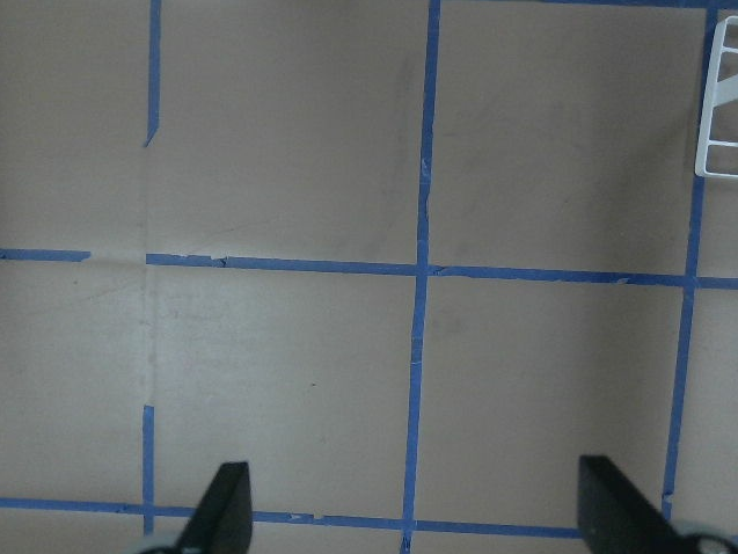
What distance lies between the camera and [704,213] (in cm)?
46.8

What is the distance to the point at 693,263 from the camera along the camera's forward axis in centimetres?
47.2

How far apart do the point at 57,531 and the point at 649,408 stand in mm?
566

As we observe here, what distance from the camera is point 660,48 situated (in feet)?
1.498

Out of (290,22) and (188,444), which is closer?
(290,22)

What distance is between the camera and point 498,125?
467 millimetres

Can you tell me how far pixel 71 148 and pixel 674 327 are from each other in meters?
0.560

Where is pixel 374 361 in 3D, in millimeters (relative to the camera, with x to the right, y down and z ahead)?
(5, 76, 489)

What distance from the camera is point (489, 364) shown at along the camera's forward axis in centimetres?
48.6

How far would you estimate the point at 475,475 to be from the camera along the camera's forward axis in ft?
1.624

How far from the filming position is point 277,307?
0.487 metres

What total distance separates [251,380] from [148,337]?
10.2cm

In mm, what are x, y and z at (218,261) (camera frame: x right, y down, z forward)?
(-135, -14, 485)

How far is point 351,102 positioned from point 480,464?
34.5cm

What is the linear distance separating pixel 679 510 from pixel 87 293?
22.73 inches

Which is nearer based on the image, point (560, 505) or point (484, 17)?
point (484, 17)

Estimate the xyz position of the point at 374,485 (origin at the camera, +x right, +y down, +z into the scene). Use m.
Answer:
(0.005, 0.193, 0.499)

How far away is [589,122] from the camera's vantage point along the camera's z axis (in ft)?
1.523

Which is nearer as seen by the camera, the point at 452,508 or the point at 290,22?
the point at 290,22

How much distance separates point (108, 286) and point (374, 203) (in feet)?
0.831

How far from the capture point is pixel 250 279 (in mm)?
486
